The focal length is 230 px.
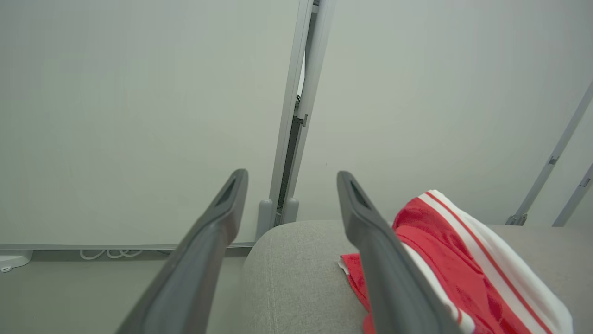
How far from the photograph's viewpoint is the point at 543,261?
391mm

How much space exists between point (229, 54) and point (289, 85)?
15.1 centimetres

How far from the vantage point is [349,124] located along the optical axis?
63.8 cm

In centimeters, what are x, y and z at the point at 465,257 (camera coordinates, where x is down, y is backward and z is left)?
(8.1, -19.4, -15.0)

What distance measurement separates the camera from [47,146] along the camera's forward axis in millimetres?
478

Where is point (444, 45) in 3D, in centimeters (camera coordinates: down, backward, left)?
(-32.8, -59.9, -40.7)

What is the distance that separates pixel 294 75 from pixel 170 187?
0.43m

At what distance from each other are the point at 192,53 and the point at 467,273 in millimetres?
571

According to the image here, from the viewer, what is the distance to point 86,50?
16.86 inches

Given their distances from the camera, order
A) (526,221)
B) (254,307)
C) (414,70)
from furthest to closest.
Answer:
(526,221) > (414,70) > (254,307)

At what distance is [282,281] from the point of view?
303 mm

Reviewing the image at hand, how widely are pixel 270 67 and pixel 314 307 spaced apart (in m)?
0.48

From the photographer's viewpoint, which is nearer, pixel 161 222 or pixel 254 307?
pixel 254 307

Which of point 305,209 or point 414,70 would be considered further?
point 305,209

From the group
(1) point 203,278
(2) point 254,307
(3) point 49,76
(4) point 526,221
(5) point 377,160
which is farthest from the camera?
(4) point 526,221

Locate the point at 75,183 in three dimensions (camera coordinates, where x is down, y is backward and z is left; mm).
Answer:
(43, -524, 527)

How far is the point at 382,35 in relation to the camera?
554 mm

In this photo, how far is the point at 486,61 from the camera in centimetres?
65.0

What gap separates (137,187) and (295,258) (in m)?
0.47

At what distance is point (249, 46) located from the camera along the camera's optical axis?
0.50m

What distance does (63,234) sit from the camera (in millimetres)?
566

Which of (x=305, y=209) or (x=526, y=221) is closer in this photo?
(x=305, y=209)

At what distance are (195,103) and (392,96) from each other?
0.52 metres
